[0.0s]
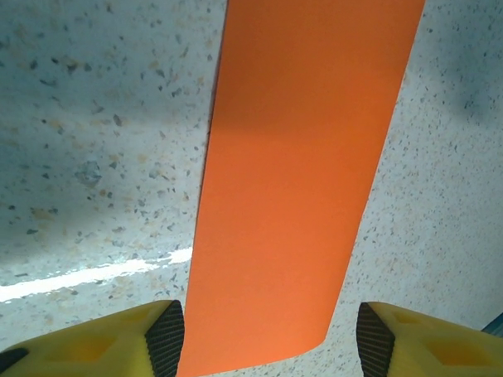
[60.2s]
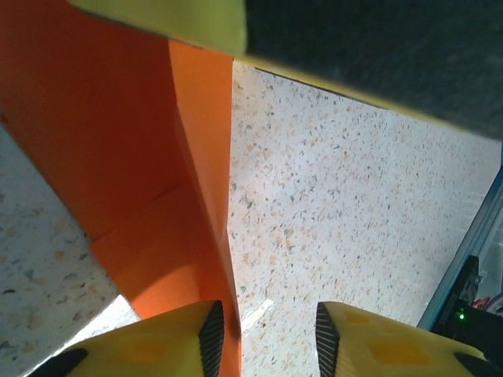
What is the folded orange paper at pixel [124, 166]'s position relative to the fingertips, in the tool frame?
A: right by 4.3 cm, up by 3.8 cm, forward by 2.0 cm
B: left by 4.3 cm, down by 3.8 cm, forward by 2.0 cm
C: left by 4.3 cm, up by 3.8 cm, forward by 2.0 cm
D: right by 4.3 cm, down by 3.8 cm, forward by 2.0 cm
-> C
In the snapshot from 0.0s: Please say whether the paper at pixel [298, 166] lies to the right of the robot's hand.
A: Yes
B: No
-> A
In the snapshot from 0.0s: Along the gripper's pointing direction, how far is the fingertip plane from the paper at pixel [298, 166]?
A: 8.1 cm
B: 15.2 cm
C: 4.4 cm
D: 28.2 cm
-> A
